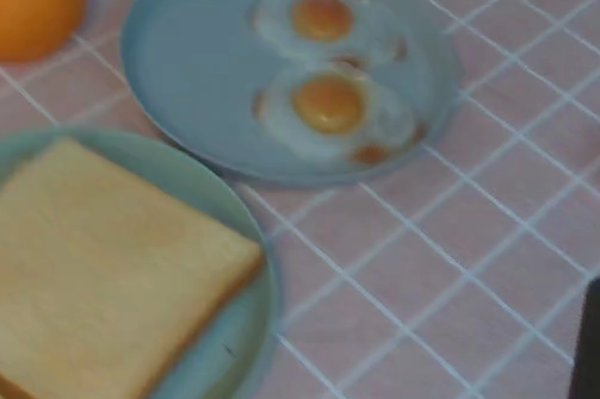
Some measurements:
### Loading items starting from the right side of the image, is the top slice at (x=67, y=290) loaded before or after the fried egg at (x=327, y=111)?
After

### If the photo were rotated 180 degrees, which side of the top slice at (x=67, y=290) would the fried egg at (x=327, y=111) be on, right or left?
Left

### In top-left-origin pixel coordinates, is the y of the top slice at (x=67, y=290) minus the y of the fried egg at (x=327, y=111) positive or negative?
Positive

